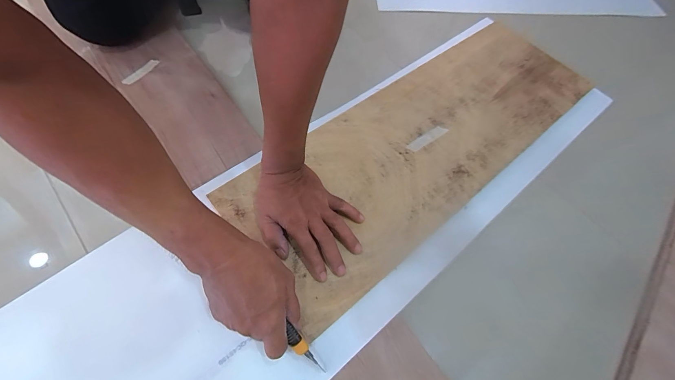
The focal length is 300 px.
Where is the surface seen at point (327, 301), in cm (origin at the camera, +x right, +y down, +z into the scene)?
(-1.3, 13.9, 36.9)

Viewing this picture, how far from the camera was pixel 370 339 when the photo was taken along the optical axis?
1.188 ft

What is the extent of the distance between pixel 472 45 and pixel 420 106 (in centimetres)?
23.2

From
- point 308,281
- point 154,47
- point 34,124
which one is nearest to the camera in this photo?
point 34,124

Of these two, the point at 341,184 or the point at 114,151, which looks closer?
the point at 114,151

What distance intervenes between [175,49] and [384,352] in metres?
0.629

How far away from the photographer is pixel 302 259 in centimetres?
39.0

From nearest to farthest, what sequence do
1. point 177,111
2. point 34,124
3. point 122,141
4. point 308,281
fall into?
point 34,124 < point 122,141 < point 308,281 < point 177,111

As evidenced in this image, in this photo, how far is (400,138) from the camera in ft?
1.609

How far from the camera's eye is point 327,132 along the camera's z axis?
495 mm

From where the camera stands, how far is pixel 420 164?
0.471 m

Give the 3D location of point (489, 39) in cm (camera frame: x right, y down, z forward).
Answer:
(32.7, -32.4, 63.9)

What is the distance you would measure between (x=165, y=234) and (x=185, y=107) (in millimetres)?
317

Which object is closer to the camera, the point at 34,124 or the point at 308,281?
the point at 34,124

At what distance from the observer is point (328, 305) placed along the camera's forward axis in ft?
1.205

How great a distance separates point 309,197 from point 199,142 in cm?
21.7

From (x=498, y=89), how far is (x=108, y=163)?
604mm

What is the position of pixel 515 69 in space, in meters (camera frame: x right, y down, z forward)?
(0.356, -0.240, 0.592)

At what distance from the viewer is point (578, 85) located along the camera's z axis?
58.3 cm

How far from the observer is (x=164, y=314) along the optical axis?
0.357 m

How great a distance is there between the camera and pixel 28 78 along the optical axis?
21.0 cm

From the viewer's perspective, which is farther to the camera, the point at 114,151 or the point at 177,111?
the point at 177,111

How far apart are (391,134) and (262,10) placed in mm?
300
